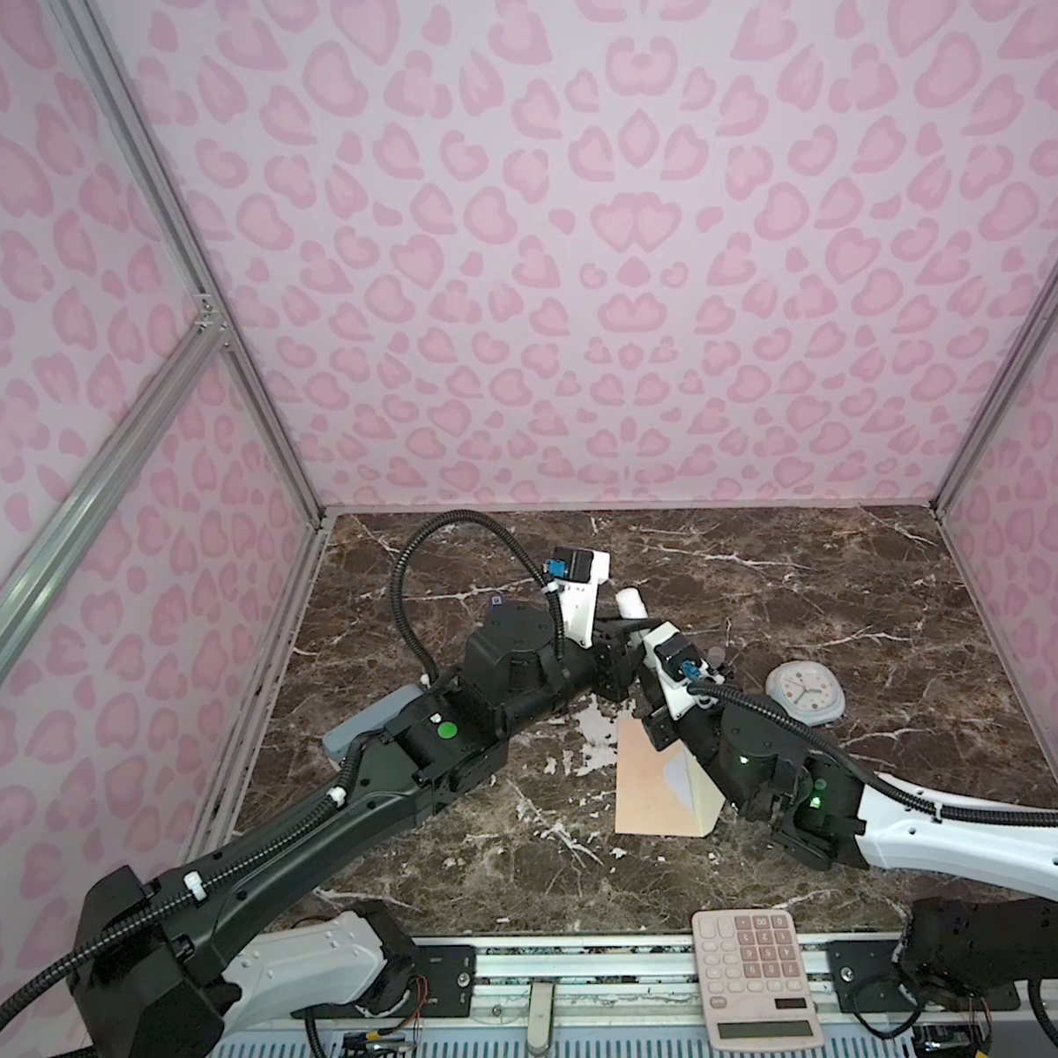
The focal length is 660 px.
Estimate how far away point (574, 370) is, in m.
1.06
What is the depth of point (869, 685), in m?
0.99
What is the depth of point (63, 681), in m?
0.72
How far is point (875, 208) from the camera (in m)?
0.87
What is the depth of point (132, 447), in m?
0.76
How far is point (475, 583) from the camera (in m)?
1.13
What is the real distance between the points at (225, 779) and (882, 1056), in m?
0.91
